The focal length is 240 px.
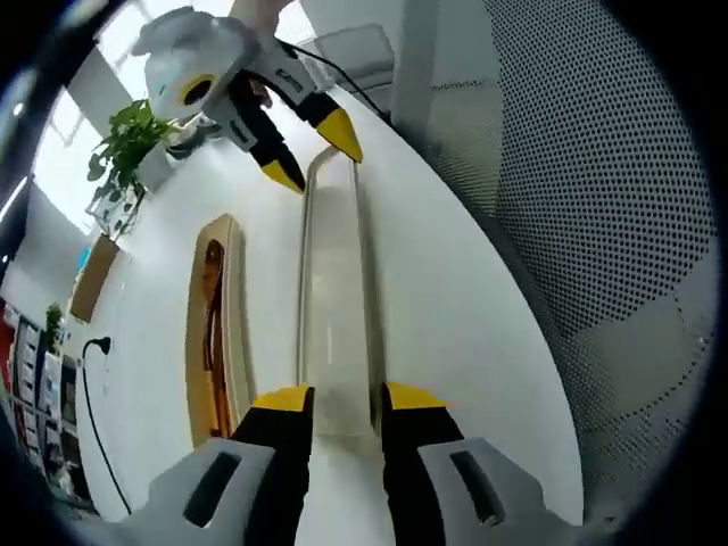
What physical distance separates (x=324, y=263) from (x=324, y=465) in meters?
0.136

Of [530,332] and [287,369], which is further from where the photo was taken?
[287,369]

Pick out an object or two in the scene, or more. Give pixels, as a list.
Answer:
- black cable [85,387]
- potted plant [131,137]
- grey mesh chair [592,205]

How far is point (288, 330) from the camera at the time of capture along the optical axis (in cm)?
15.9

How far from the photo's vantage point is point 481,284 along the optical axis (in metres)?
0.132

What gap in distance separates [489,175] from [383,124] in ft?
0.523

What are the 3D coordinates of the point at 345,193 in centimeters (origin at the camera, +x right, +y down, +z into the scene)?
(-1.0, -7.1, 20.1)

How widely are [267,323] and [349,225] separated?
96 millimetres

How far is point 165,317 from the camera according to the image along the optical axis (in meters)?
0.223

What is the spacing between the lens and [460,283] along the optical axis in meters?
0.137

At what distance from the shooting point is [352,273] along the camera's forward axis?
0.526ft

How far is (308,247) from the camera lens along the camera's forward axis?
185 mm

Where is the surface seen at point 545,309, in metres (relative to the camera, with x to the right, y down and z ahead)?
(0.128, 0.023, 0.125)

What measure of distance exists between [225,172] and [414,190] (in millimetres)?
340

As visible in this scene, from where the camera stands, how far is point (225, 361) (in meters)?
0.145

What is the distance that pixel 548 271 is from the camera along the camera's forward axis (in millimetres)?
121

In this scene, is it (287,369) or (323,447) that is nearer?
(323,447)

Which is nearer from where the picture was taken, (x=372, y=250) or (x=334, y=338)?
(x=334, y=338)
